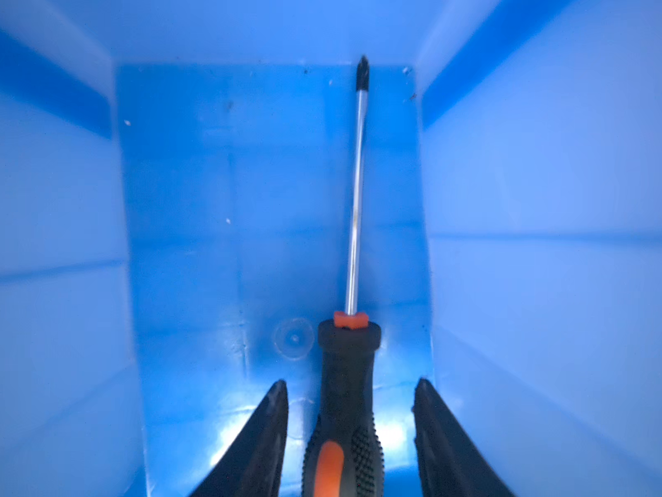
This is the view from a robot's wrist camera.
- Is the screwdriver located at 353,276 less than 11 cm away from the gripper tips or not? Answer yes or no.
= Yes
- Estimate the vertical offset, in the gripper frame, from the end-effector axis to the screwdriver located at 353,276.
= Up: 2.0 cm
